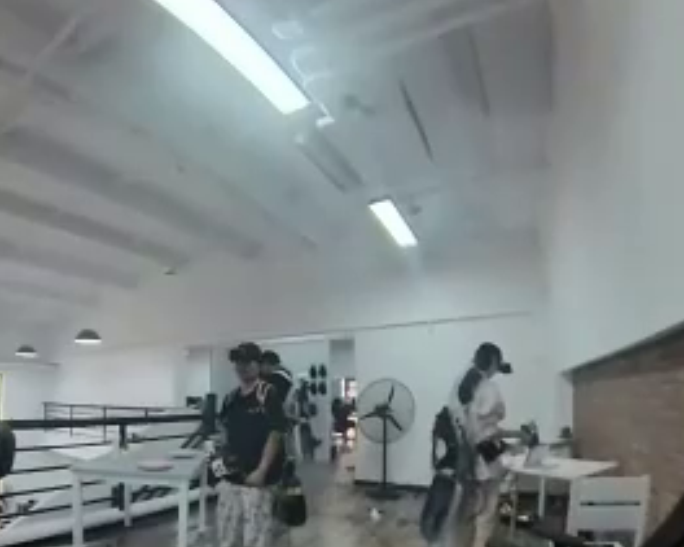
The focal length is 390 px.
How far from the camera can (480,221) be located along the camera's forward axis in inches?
197.84

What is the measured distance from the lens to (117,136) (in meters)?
3.117

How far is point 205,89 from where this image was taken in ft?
9.153

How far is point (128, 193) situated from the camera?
3922 millimetres

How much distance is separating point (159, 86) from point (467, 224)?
148.73 inches

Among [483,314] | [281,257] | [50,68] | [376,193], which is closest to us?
[50,68]

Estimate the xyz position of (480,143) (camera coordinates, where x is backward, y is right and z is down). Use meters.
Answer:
(-3.452, 1.160, -1.054)

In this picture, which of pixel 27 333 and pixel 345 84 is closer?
pixel 345 84

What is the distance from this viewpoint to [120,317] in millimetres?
4918

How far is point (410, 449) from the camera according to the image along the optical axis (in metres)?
4.915

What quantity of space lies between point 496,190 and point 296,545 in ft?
12.435

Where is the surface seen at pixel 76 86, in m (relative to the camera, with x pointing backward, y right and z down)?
(-2.385, -1.772, -1.493)

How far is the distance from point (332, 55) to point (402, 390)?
13.372ft

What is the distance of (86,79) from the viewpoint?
234.8 cm

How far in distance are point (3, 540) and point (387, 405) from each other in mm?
4489

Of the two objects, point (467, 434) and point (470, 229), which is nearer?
point (467, 434)

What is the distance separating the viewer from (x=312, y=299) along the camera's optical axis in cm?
581.4

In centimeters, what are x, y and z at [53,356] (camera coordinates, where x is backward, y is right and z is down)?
(-420.1, -380.5, 101.6)

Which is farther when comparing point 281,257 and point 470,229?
point 281,257

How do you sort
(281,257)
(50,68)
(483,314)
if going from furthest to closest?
(281,257)
(483,314)
(50,68)

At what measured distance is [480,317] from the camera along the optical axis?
515.1 cm

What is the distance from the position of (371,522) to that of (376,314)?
2726 millimetres

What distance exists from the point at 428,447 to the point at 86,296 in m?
5.105
